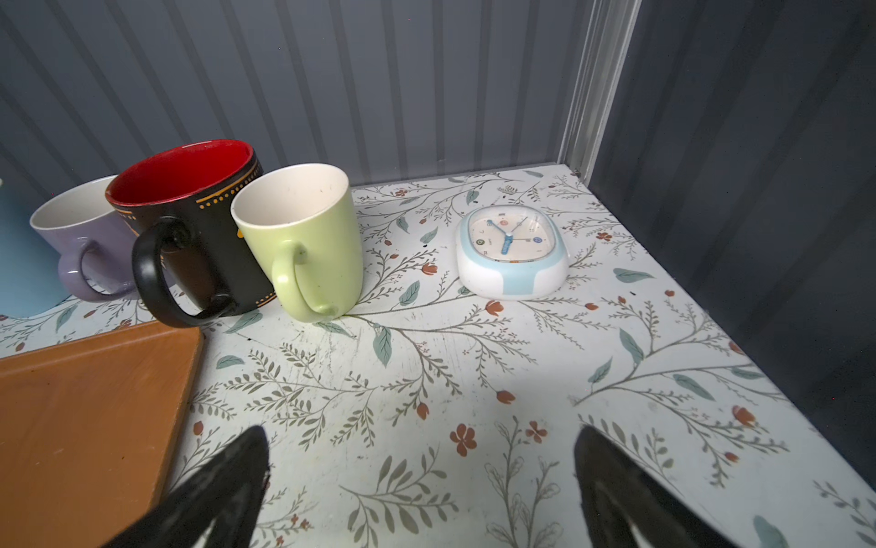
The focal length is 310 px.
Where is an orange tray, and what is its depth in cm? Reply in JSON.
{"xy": [96, 394], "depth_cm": 23.0}
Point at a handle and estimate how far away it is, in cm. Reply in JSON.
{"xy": [156, 295], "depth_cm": 19.0}
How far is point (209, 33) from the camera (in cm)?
34.1
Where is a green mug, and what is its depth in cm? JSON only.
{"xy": [311, 198], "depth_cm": 26.0}
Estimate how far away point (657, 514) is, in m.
0.062
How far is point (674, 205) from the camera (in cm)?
31.6
